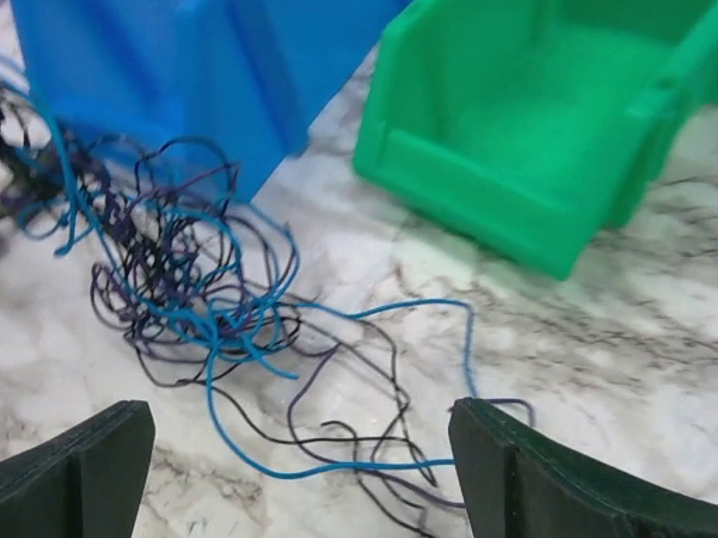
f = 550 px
Suppose the planner mirrors the frame horizontally. Which side, right or left, holds the green bin seen at column 523, row 120? -> Left.
To centre the green bin seen at column 523, row 120, which direction would be productive to pan, right or left? -> Right.
